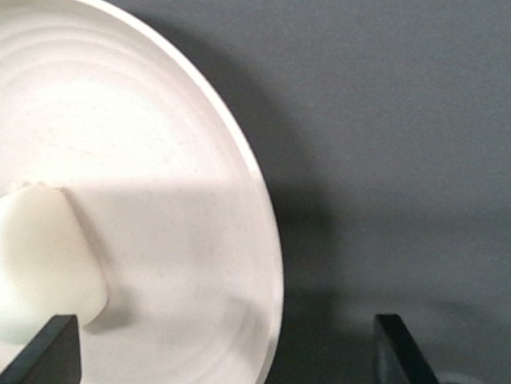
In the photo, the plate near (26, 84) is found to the left of the gripper.
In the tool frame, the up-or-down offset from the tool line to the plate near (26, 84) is 0.08 metres up.
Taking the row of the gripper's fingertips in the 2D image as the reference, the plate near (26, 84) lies above it.
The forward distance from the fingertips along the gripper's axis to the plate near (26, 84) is 0.06 metres.
